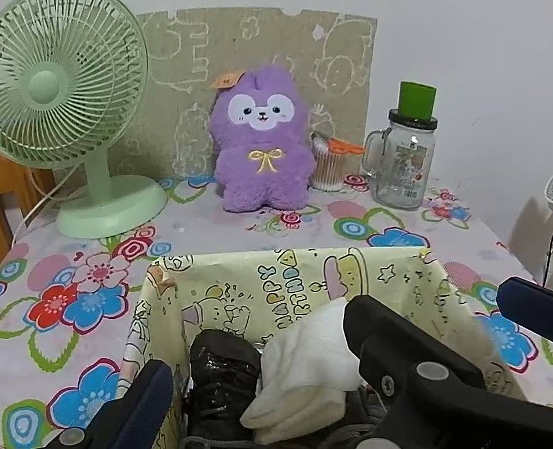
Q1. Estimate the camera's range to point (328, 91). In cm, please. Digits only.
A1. 55.6

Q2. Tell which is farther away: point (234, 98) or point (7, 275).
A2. point (234, 98)

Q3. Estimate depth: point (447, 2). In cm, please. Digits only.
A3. 48.1

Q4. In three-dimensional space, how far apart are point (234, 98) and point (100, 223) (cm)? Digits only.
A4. 24.9

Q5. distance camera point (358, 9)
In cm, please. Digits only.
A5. 48.9

